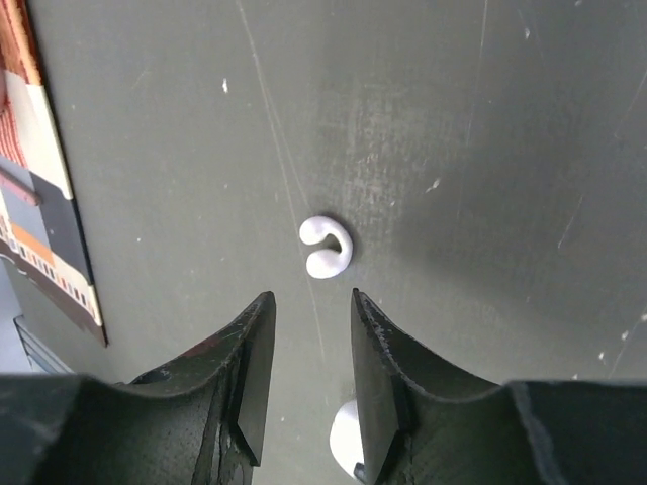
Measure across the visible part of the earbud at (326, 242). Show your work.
Actual size ≈ 2.8 cm
Edges: (320, 216), (334, 276)
Size in the image = sqrt((334 - 320)^2 + (276 - 216)^2) = 62 px
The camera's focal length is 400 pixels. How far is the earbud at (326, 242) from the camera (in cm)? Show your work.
Depth = focal length * actual size / size in the image = 400 * 2.8 / 62 = 18.1 cm
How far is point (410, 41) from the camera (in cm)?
13.4
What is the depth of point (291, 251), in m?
0.205
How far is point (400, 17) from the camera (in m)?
0.133
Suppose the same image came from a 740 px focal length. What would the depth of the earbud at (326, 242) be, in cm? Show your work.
Depth = focal length * actual size / size in the image = 740 * 2.8 / 62 = 33.4 cm
